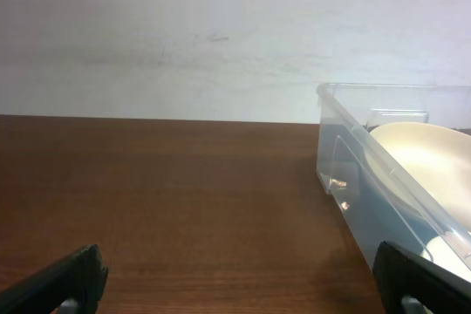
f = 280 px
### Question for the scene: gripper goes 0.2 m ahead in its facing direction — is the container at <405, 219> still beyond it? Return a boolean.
false

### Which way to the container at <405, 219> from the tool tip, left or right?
right

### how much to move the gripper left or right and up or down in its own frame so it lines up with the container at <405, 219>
0.131 m right, 0.072 m down

